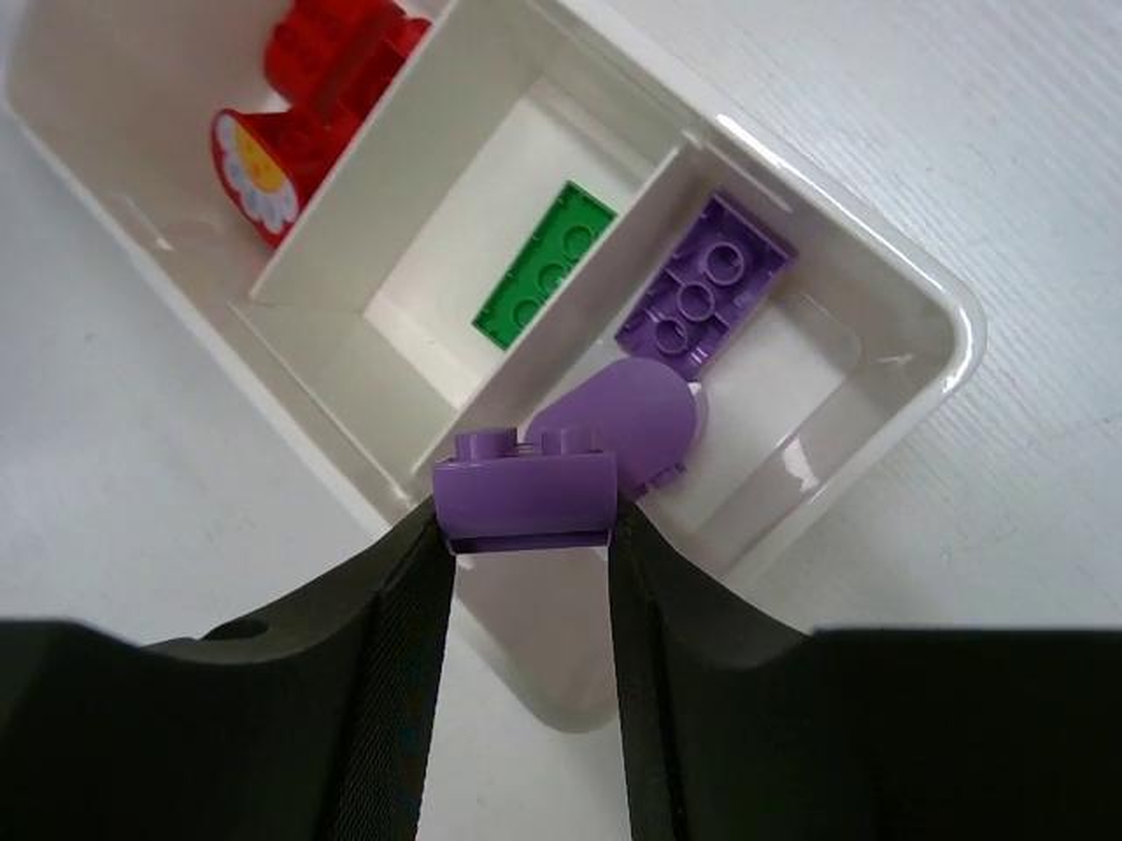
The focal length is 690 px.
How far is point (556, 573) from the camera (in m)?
0.232
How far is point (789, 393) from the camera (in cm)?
23.9
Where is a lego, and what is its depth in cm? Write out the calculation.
Position in the image: (574, 219)
Opposite edges: (488, 336), (593, 196)
Size in pixels = √((593 − 488)² + (336 − 196)²) = 175 px
True size ≈ 6.4 cm
Distance = focal length × true size / size in pixels = 690 × 6.4 / 175 = 25.2 cm
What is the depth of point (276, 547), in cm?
31.9
